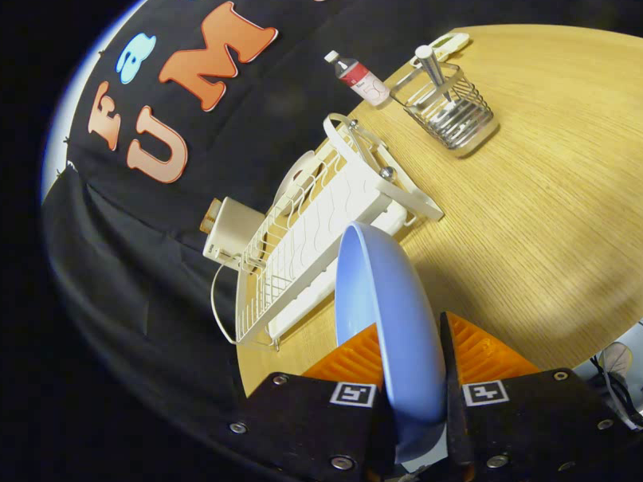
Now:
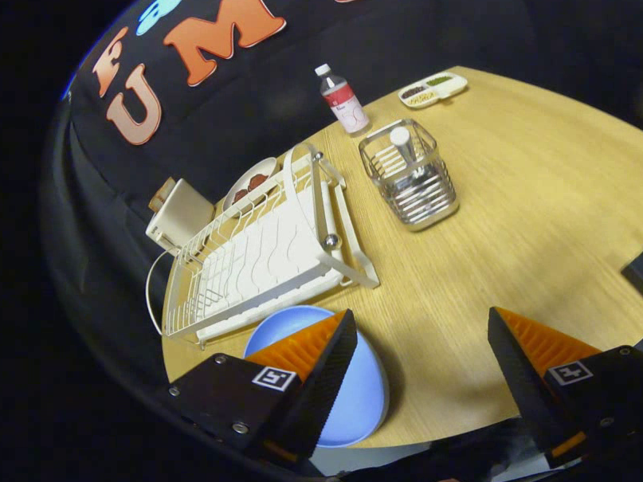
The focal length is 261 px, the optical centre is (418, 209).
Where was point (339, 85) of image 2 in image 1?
[352, 65]
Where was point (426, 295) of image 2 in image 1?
[494, 210]
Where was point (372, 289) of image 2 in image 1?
[437, 221]
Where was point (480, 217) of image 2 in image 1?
[522, 127]
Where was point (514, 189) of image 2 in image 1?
[545, 98]
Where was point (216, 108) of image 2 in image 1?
[239, 123]
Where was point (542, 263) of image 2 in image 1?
[597, 149]
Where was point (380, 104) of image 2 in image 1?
[396, 77]
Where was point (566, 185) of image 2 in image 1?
[591, 84]
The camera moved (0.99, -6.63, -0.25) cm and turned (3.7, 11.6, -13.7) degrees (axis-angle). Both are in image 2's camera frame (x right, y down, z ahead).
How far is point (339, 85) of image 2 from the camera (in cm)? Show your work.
Match in image 1: (352, 65)
Lens distortion: too large to triangulate
Depth ≈ 42.7 cm
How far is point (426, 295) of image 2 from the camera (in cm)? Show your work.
Match in image 1: (494, 210)
Lens distortion: too large to triangulate
Depth ≈ 23.1 cm
